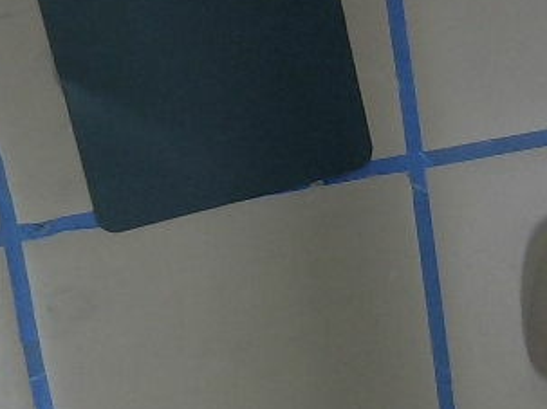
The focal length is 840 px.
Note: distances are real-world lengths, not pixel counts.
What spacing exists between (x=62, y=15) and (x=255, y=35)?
108 millimetres

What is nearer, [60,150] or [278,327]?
[60,150]

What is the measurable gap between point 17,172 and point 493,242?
28.4 cm

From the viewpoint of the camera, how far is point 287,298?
500mm

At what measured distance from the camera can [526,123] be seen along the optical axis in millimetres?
512

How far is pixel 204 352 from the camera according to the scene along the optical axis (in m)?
0.495

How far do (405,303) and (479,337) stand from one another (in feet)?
0.172

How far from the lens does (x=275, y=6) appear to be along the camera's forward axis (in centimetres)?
47.4

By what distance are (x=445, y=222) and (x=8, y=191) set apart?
256 mm

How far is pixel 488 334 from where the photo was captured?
526 millimetres

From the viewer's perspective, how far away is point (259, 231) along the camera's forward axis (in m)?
0.491

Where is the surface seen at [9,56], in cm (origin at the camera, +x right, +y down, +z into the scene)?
(-14.5, -8.2, 45.2)

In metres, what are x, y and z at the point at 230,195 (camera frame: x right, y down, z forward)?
(-0.025, -0.005, 0.484)

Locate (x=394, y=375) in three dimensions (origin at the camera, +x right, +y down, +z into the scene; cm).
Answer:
(7.3, 10.4, 51.8)

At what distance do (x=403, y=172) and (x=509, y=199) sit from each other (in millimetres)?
68

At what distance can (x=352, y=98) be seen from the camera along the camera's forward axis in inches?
19.25

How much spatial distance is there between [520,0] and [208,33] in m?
0.184

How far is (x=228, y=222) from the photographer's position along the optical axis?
487 mm

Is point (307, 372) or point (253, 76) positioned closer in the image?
point (253, 76)

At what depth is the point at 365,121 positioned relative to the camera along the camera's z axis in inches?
19.39
